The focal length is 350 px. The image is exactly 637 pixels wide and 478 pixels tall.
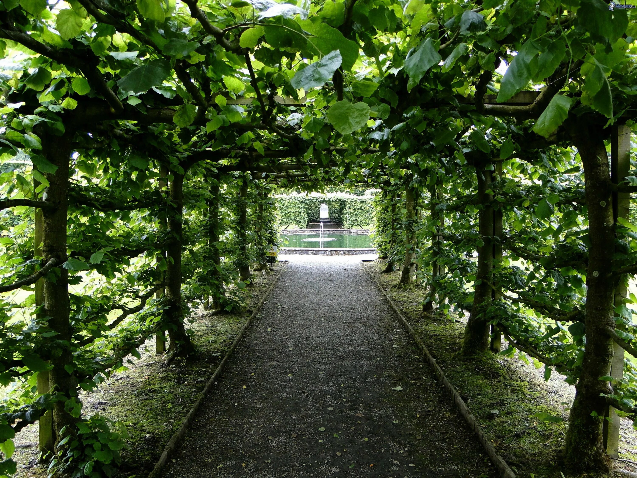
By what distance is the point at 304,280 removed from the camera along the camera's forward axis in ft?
30.1

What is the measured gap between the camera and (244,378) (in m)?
3.67

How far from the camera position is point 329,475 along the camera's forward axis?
2.27 m

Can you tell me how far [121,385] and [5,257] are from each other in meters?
1.79

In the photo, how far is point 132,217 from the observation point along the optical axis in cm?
375

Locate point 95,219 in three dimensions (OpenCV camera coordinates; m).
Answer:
(-1.61, -0.14, 2.55)

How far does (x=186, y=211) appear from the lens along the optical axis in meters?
4.77

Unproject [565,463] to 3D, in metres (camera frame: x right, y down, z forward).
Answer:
(1.51, 1.37, 2.16)

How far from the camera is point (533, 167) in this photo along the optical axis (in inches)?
130

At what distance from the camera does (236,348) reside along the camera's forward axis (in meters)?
4.50

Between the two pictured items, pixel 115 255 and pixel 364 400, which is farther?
pixel 364 400

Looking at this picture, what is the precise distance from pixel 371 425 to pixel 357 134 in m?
2.28

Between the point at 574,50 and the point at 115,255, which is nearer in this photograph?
the point at 574,50

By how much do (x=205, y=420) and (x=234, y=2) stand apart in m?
2.99

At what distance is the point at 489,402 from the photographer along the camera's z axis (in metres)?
2.93

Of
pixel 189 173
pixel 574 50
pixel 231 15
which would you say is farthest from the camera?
pixel 189 173

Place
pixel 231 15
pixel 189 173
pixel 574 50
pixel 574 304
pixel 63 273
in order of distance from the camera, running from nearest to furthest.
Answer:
pixel 574 50 → pixel 231 15 → pixel 63 273 → pixel 574 304 → pixel 189 173

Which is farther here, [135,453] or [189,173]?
[189,173]

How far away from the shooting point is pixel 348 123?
0.70 meters

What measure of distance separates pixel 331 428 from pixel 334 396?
0.52 m

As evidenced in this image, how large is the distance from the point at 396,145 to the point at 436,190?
2837mm

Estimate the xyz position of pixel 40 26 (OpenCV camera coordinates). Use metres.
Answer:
(-1.09, -0.83, 1.38)

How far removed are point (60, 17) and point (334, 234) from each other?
24075 millimetres
